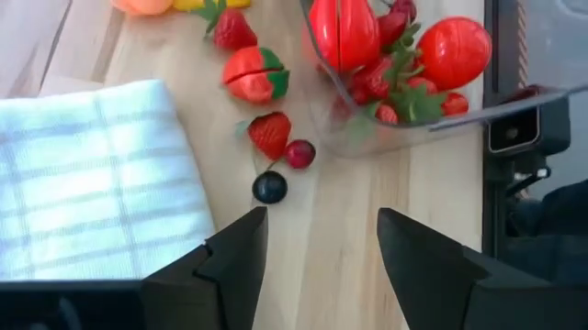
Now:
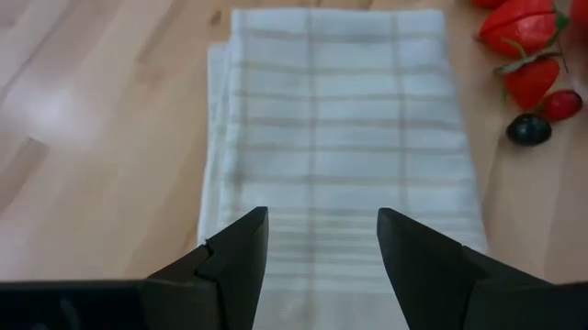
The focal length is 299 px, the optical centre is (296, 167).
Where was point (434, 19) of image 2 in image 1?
[147, 91]
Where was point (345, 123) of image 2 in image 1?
[65, 231]
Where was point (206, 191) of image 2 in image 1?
out of view
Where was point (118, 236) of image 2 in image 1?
out of view
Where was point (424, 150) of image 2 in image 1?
[156, 242]
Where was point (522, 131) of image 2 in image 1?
[262, 191]
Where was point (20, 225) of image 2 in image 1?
out of view
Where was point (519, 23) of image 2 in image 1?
[242, 80]
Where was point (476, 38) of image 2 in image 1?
[226, 86]
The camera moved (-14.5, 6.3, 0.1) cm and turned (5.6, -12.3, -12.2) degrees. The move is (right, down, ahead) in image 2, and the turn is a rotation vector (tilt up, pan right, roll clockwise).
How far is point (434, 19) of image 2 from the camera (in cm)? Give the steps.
Match in image 1: (147, 91)
Lens distortion: small
With the camera's turn undone = (147, 91) rotated by (-5.6, 12.3, 12.2) degrees = (237, 105)
Parallax in x = 237 − 434 = -197 px
Pixels from centre = 237 − 296 = -59 px
Depth = (focal length × move right − pixels from centre × move ahead) / parallax = (299 × (-14.5) − (-59) × 0.1) / (-197) = (-4335.5 − (-5.9)) / (-197) = -4329.6 / (-197) = 22.0 cm
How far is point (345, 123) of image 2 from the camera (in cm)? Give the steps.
Match in image 1: (65, 231)
Lens distortion: small
With the camera's turn undone = (65, 231) rotated by (-5.6, 12.3, 12.2) degrees = (141, 213)
Parallax in x = 141 − 345 = -204 px
Pixels from centre = 141 − 296 = -155 px
Depth = (focal length × move right − pixels from centre × move ahead) / parallax = (299 × (-14.5) − (-155) × 0.1) / (-204) = (-4335.5 − (-15.5)) / (-204) = -4320 / (-204) = 21.2 cm
